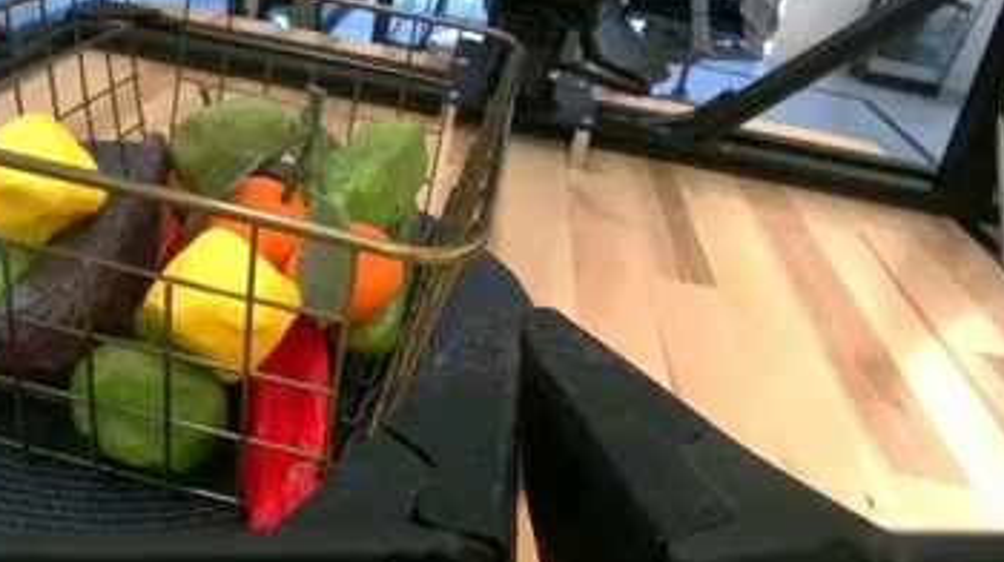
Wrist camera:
Wedging a spacer between the eggplant and the red pepper near <288, 411>, should it be placed just right or left of the eggplant in the image?
Answer: right
If the image were flipped so that left becomes right, which side of the eggplant would the red pepper near <288, 411> be on, right or left?
Answer: left
